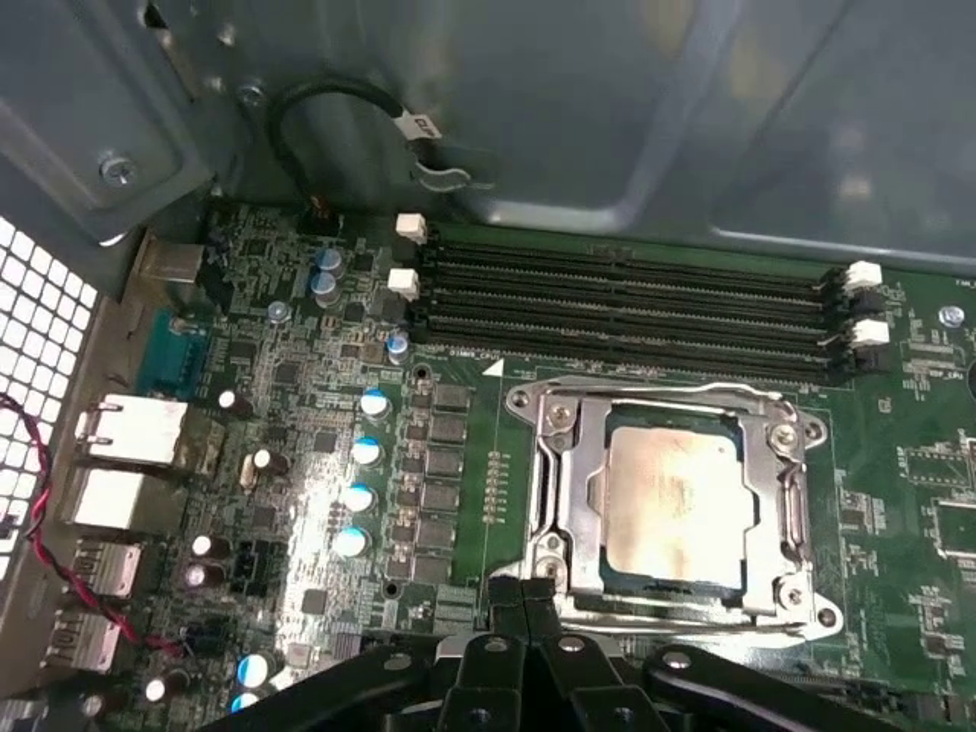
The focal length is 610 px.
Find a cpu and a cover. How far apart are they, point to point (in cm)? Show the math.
Cpu: at (673, 491), depth ~ 17.7 cm
Cover: at (555, 511), depth ~ 17.7 cm
Difference across the image ~ 3.5 cm
Depth difference = 17.7 - 17.7 = 0.0 cm
Straight-line distance = sqrt(difference across the image**2 + depth difference**2) = sqrt(3.5**2 + 0.0**2) = 3.5 cm
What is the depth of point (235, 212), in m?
0.211
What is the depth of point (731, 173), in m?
0.178
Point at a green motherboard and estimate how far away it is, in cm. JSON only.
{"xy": [305, 458], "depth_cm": 18.5}
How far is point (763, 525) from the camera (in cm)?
17.5
